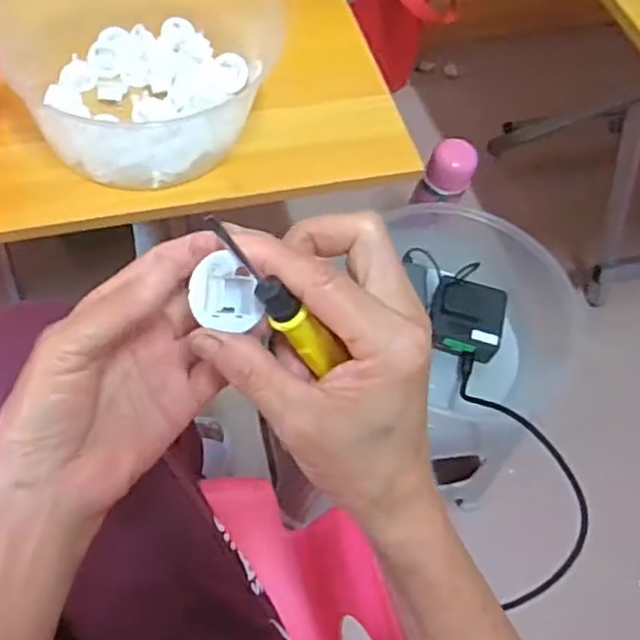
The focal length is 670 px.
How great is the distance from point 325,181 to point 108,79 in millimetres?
223

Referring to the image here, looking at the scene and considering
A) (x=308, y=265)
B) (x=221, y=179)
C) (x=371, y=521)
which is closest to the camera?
(x=308, y=265)

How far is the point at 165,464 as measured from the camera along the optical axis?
50.5 cm

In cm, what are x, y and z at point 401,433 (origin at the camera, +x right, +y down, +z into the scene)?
(2.8, 4.2, 26.1)

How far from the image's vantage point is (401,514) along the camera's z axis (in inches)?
10.78

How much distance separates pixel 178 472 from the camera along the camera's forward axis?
0.510m

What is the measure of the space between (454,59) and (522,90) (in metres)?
0.150

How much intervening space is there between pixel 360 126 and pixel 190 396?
0.411 meters

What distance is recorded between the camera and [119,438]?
0.874ft

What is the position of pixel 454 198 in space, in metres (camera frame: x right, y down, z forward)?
(0.178, -0.172, 0.963)

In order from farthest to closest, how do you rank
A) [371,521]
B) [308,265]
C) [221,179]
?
[221,179]
[371,521]
[308,265]

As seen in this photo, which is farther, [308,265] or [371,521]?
[371,521]

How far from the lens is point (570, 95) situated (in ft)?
4.517

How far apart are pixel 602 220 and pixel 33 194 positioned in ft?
2.933

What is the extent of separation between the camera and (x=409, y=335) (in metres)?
0.250

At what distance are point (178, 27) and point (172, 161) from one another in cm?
15.8

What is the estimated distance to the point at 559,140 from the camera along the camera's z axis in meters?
1.190

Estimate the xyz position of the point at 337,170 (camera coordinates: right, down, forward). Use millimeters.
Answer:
(12, -137, 615)

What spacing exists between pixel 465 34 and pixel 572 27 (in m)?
0.191

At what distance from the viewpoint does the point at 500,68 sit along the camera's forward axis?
4.606 ft

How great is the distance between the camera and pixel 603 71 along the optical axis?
4.345 ft

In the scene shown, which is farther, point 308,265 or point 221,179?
point 221,179
